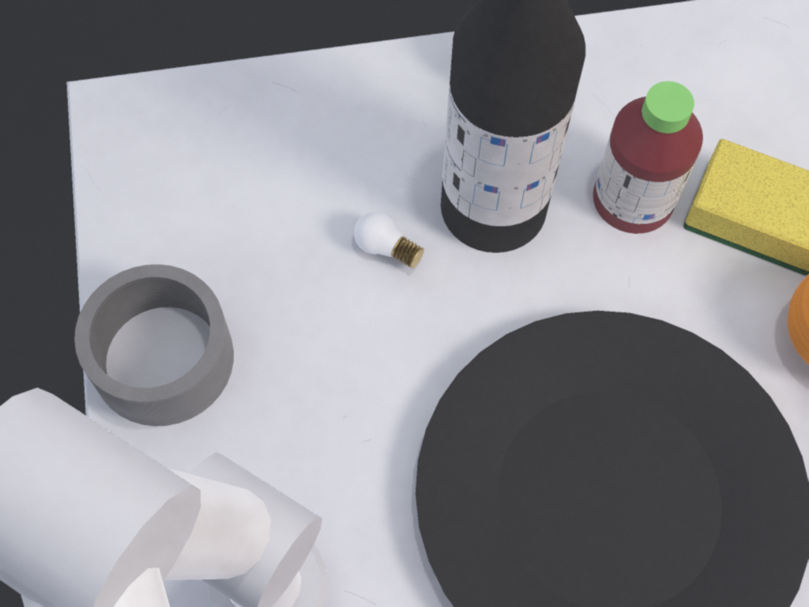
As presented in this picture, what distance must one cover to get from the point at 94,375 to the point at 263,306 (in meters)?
0.13

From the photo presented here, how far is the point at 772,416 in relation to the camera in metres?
0.76

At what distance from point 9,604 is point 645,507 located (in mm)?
1101

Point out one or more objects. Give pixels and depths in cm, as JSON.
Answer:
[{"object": "bulb", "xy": [385, 239], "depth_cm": 80.2}]

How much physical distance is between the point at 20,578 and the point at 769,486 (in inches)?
20.60

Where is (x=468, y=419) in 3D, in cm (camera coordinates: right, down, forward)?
(4.1, 7.5, 76.1)

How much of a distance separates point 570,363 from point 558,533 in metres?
0.11

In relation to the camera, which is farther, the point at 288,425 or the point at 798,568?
the point at 288,425

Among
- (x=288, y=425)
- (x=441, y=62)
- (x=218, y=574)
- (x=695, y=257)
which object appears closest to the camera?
(x=218, y=574)

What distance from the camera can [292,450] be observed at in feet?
2.51

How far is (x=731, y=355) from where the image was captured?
795 millimetres

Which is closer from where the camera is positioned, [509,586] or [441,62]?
[509,586]

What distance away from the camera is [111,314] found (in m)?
0.78

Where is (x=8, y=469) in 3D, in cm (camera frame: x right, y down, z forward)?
(-11.8, 4.9, 35.2)

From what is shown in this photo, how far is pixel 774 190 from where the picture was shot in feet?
2.65

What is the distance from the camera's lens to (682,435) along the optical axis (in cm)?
76.8

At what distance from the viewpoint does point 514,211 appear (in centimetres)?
77.2

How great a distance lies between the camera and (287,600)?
0.67 metres
